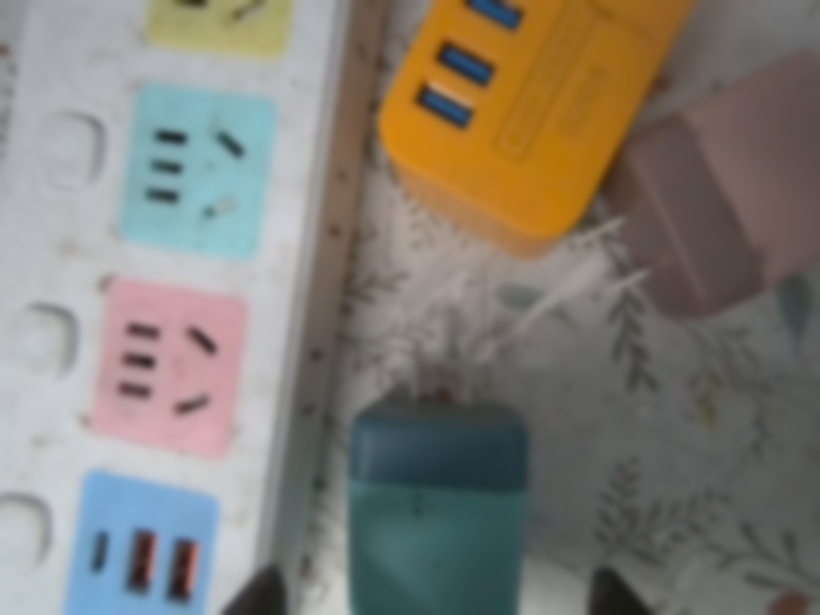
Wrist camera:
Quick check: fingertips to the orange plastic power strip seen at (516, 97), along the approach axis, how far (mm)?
Around 48 mm.
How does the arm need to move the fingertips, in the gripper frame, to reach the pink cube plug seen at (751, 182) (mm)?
Right: 65 mm, then up: 69 mm, then forward: 40 mm.
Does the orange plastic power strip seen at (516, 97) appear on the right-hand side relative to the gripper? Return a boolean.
True
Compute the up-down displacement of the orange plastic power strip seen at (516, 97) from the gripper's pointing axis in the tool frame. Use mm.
Up: 84 mm.
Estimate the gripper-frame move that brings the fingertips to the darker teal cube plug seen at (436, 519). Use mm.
Left: 1 mm, then up: 4 mm, then forward: 15 mm.
